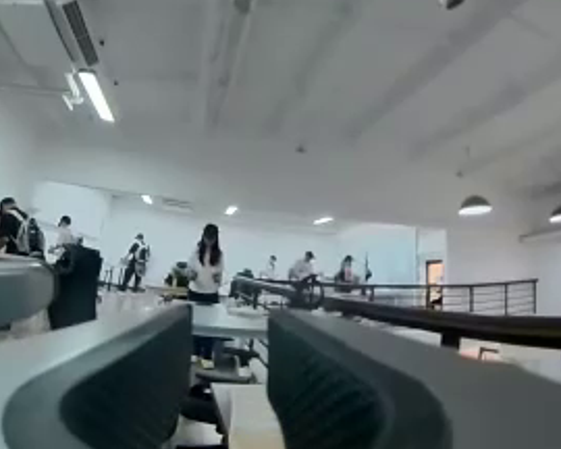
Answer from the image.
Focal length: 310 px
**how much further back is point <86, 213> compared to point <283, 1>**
Looks like 7 feet.

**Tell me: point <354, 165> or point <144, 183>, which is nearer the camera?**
It's point <144, 183>.

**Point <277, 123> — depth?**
I'd say 17 feet.

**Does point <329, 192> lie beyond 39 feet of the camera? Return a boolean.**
false

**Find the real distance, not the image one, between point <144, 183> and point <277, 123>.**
approx 8 feet

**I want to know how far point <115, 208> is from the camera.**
Estimated at 17 feet.

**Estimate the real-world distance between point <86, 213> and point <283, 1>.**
Just about 15 feet.

